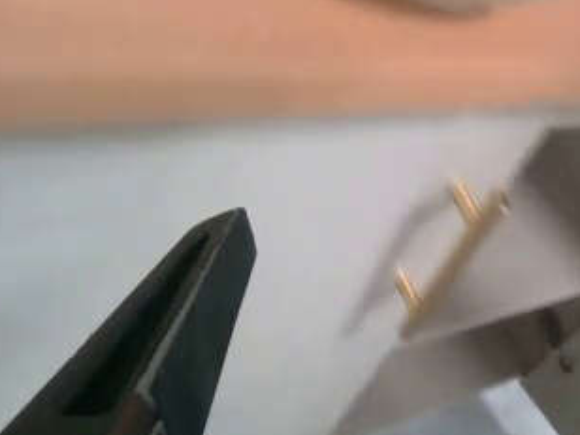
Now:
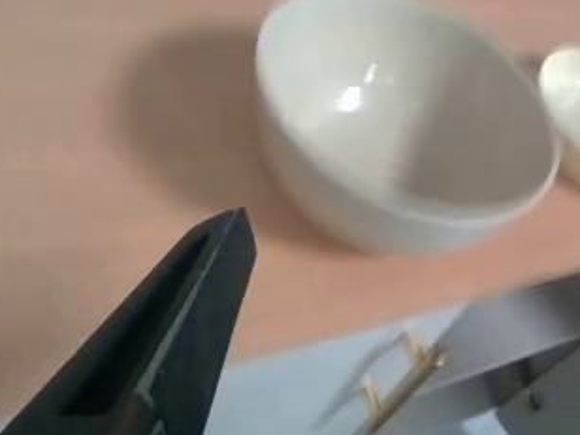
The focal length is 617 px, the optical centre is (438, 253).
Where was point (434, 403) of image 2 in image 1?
[455, 369]
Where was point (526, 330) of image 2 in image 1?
[561, 272]
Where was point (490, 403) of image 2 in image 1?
[515, 370]
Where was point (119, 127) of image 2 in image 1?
out of view
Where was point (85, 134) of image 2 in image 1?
out of view
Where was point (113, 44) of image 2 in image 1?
out of view
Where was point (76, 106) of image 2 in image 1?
out of view
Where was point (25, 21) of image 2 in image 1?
out of view
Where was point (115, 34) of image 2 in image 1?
out of view
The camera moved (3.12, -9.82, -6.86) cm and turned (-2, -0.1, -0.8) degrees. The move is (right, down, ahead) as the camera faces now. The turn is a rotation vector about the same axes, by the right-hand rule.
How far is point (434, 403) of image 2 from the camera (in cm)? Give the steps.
Same point in image 1: (455, 369)
Lens distortion: small
Without the rotation = (455, 369) rotated by (2, 0.1, 0.8) degrees = (455, 347)
Shift in y = 347 - 403 = -56 px
Pixels from centre = 347 - 253 = 94 px
Depth = (focal length · move down - pixels from centre · move ahead) / shift = (617 · (-9.82) - 94 · (-6.86)) / (-56) = (-6058.94 - (-644.84)) / (-56) = -5414.1 / (-56) = 96.7 cm
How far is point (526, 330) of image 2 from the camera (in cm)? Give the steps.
Same point in image 1: (561, 272)
Lens distortion: small
Without the rotation = (561, 272) rotated by (2, 0.1, 0.8) degrees = (562, 252)
Shift in y = 252 - 330 = -78 px
Pixels from centre = 252 - 253 = -1 px
Depth = (focal length · move down - pixels from centre · move ahead) / shift = (617 · (-9.82) - (-1) · (-6.86)) / (-78) = (-6058.94 - 6.86) / (-78) = -6065.8 / (-78) = 77.8 cm
